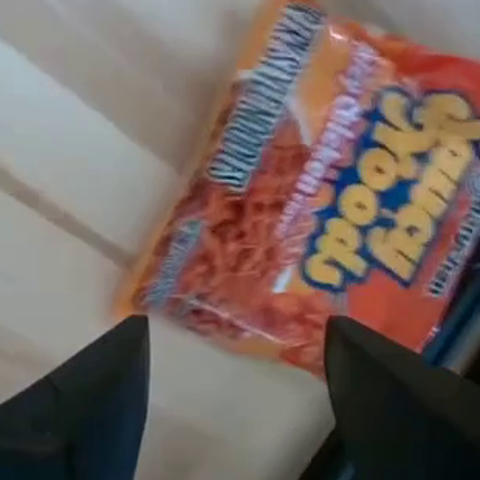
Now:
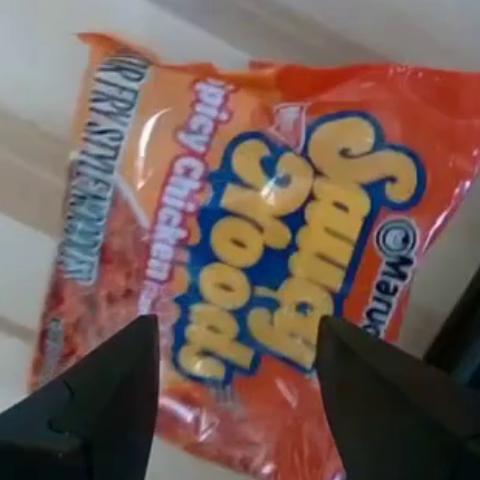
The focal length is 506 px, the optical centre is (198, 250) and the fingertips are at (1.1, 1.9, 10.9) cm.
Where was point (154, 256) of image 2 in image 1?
[307, 172]
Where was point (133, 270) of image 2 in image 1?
[286, 182]
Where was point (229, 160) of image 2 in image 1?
[378, 104]
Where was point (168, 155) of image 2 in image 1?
[332, 90]
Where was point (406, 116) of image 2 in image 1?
out of view
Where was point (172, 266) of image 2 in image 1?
[321, 183]
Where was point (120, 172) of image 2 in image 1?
[293, 95]
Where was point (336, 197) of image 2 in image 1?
[452, 146]
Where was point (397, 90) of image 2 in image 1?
out of view
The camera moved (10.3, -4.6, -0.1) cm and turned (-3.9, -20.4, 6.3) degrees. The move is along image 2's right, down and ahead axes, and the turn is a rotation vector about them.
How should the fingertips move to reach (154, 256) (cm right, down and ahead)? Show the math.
In image 1: (307, 172)
Lens distortion: small
Without the rotation = (307, 172) rotated by (3.9, 20.4, -6.3) degrees = (510, 96)
Disparity in x = 510 - 154 = 356 px
Pixels from centre = 510 - 198 = 312 px
Depth = (focal length * move right - pixels from centre * move ahead) / disparity = (506 * 10.3 - 312 * (-0.1)) / 356 = (5211.8 - (-31.2)) / 356 = 5243 / 356 = 14.7 cm
Right of the camera = (x - centre x) * depth / focal length = (154 - 198) * 14.7 / 506 = -1.3 cm
Down from the camera = (y - centre y) * depth / focal length = (256 - 250) * 14.7 / 506 = 0.2 cm
Offset = (right, down, depth) - fingertips = (-1.3, 0.2, 14.7) - (1.1, 1.9, 10.9) = (-2.4, -1.7, 3.8) cm
Between the fingers? no
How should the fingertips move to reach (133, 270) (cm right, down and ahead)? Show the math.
In image 1: (286, 182)
Lens distortion: small
Without the rotation = (286, 182) rotated by (3.9, 20.4, -6.3) degrees = (484, 113)
Disparity in x = 484 - 133 = 351 px
Pixels from centre = 484 - 198 = 286 px
Depth = (focal length * move right - pixels from centre * move ahead) / disparity = (506 * 10.3 - 286 * (-0.1)) / 351 = (5211.8 - (-28.6)) / 351 = 5240.4 / 351 = 14.9 cm
Right of the camera = (x - centre x) * depth / focal length = (133 - 198) * 14.9 / 506 = -1.9 cm
Down from the camera = (y - centre y) * depth / focal length = (270 - 250) * 14.9 / 506 = 0.6 cm
Offset = (right, down, depth) - fingertips = (-1.9, 0.6, 14.9) - (1.1, 1.9, 10.9) = (-3.0, -1.3, 4.0) cm
Between the fingers? no
